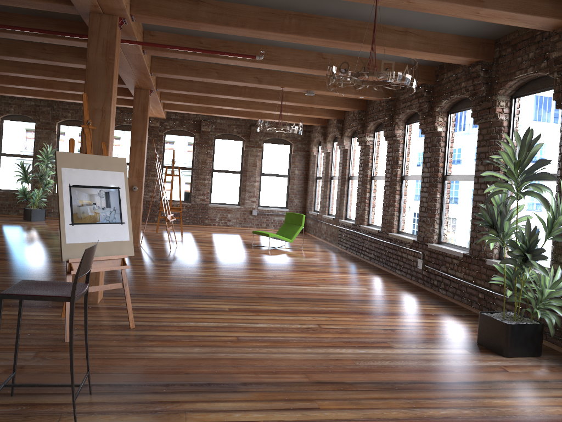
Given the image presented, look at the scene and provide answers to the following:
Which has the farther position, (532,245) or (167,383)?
(532,245)

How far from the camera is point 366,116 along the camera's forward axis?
10.2 metres

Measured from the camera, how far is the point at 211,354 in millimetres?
3950

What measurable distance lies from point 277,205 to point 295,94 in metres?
5.65

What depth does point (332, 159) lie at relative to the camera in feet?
43.2

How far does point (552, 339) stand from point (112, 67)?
17.4ft

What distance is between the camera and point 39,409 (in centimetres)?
285

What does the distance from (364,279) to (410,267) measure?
800 mm

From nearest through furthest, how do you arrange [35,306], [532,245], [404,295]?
[532,245] → [35,306] → [404,295]

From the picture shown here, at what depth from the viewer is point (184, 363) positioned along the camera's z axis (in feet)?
12.2

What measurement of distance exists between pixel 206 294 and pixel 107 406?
9.99ft

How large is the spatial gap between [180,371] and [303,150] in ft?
38.8

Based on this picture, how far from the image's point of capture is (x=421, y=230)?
763 centimetres

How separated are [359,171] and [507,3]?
248 inches

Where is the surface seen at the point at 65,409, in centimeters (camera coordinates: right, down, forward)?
(-128, 130, 287)

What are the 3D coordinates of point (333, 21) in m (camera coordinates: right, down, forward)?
(0.61, -1.93, 5.63)

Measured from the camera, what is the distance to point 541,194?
4219 millimetres

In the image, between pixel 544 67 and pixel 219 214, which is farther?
pixel 219 214

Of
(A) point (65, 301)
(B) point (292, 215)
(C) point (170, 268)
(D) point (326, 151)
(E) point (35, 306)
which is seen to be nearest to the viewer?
(A) point (65, 301)

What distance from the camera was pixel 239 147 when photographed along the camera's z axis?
14878 mm

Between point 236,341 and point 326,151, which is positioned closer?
point 236,341

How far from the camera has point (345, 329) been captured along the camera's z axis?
4908 mm

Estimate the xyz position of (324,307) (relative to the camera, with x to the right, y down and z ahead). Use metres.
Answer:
(0.52, 1.41, 5.75)
